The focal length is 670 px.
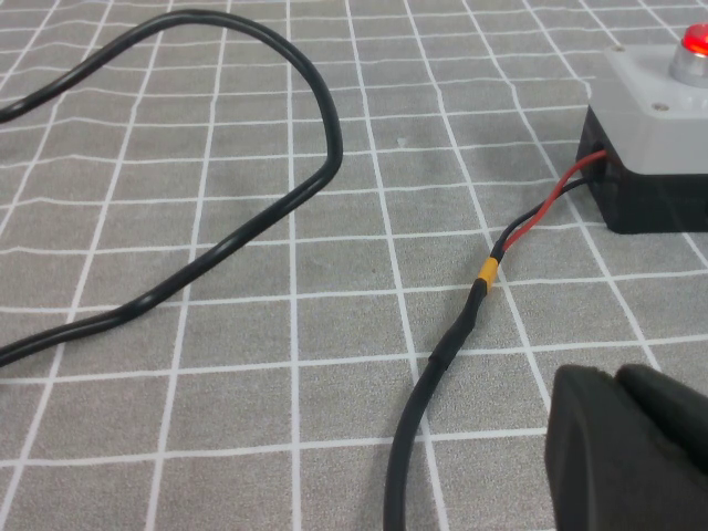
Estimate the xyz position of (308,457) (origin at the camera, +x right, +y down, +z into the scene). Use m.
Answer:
(-0.014, 0.067, 0.246)

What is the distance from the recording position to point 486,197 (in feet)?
1.181

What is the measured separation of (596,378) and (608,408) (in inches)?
0.46

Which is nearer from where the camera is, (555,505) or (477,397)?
(555,505)

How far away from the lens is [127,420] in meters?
0.260

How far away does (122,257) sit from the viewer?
1.085ft

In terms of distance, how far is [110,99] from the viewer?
447mm

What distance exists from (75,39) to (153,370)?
1.123 ft

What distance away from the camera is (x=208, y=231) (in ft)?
1.128

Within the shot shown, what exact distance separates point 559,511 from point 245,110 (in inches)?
14.49

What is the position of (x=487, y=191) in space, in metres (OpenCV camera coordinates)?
(0.076, -0.045, 0.363)

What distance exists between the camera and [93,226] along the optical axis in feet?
1.144

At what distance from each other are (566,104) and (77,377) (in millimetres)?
330

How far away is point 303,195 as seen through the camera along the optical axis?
28.5 cm

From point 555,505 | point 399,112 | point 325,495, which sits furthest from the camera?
point 399,112

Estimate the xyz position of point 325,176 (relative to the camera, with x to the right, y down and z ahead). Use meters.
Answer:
(-0.009, -0.043, 0.291)

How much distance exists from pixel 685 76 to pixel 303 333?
203 millimetres

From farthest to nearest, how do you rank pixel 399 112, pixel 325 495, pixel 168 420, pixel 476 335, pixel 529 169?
pixel 399 112 → pixel 529 169 → pixel 476 335 → pixel 168 420 → pixel 325 495

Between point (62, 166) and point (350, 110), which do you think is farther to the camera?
point (350, 110)

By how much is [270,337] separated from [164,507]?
0.271ft

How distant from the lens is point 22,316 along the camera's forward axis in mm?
302

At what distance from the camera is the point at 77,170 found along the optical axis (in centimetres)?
38.6

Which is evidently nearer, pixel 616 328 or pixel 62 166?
pixel 616 328
